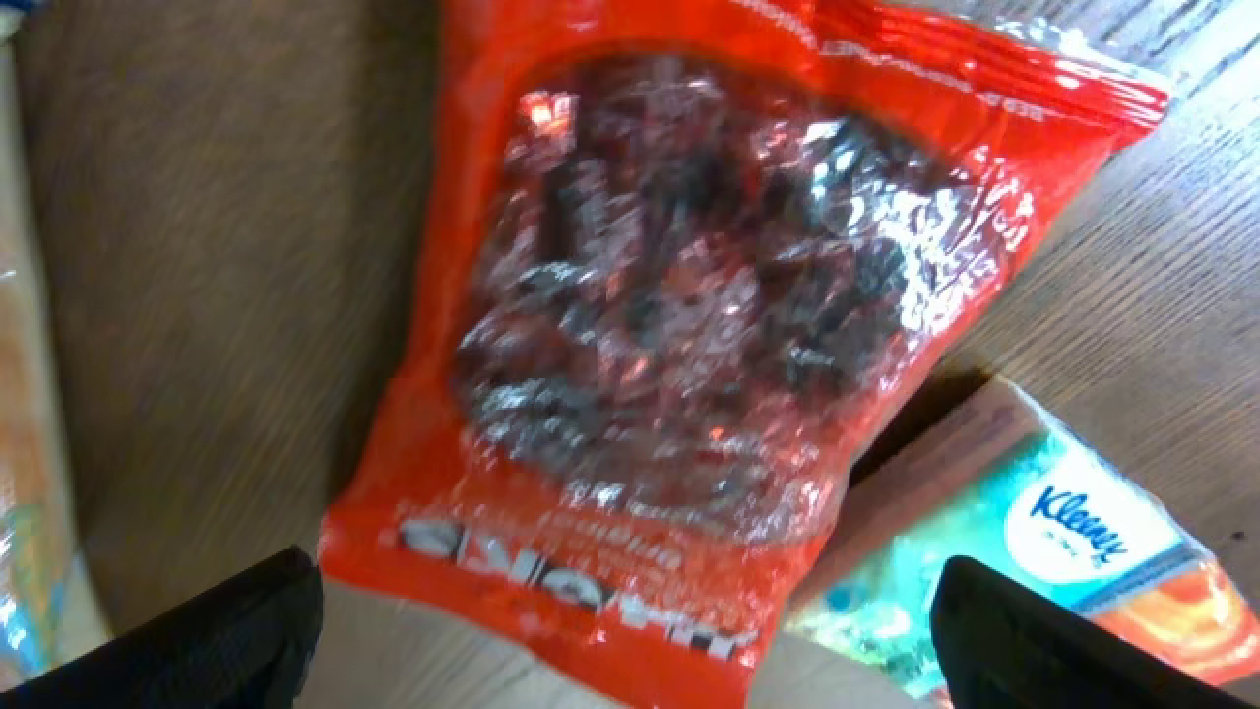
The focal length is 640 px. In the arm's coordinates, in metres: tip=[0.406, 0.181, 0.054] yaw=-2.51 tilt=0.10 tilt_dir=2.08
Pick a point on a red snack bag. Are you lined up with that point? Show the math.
Red snack bag: pixel (755, 186)
Spot straight below the gripper: (628, 372)
Error right in the picture ≈ 0.020 m
Error up in the picture ≈ 0.050 m
Picture right, in the arm's axes = (cos(yaw), sin(yaw)) = (cos(-2.51), sin(-2.51)) = (-0.807, -0.590)
Picture up, in the arm's axes = (-sin(yaw), cos(yaw)) = (0.590, -0.807)
Move = error right * picture right + error up * picture up = 0.020 * (-0.807, -0.590) + 0.050 * (0.590, -0.807) = (0.013, -0.052) m
Goal = tip + move = (0.406, 0.181) + (0.013, -0.052) = (0.419, 0.129) m
Distance to move = sqrt(0.013^2 + (-0.052)^2) = 0.054 m
Lined up (within 0.02 m)? 0.054 >= 0.02, so no
